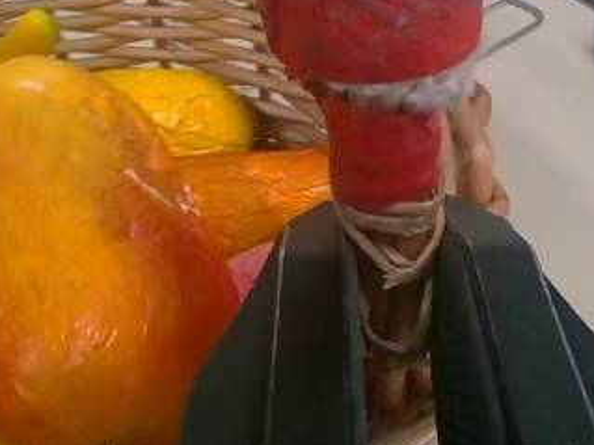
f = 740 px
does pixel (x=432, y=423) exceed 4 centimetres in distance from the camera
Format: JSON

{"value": true}

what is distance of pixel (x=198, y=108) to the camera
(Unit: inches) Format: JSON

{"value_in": 8.5}

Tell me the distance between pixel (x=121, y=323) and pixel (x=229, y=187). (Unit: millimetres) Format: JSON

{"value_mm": 76}

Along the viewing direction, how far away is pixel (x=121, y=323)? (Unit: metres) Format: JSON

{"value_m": 0.113}

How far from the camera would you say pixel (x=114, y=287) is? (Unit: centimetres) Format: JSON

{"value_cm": 11.6}

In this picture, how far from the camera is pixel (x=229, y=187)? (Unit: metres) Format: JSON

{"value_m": 0.185}

